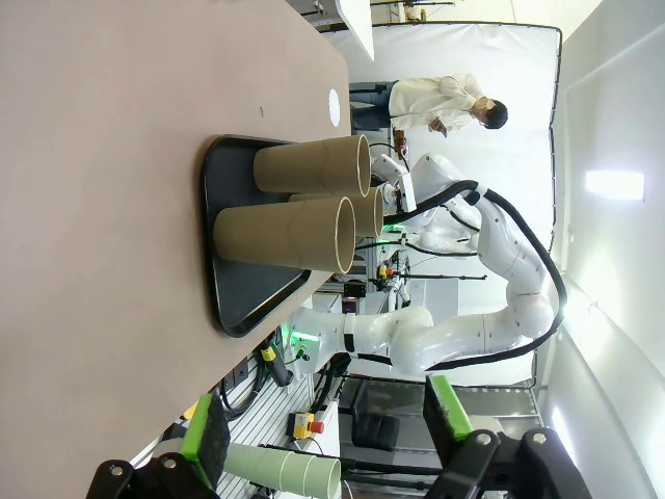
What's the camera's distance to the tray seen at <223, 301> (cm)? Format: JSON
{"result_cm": 47.7}
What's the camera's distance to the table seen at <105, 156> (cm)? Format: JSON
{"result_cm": 27.3}
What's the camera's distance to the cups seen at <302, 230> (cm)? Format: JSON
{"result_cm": 39.2}
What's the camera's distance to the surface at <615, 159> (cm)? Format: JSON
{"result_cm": 232.8}
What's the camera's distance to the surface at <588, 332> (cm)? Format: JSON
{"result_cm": 270.7}
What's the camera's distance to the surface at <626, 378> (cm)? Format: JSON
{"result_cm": 202.8}
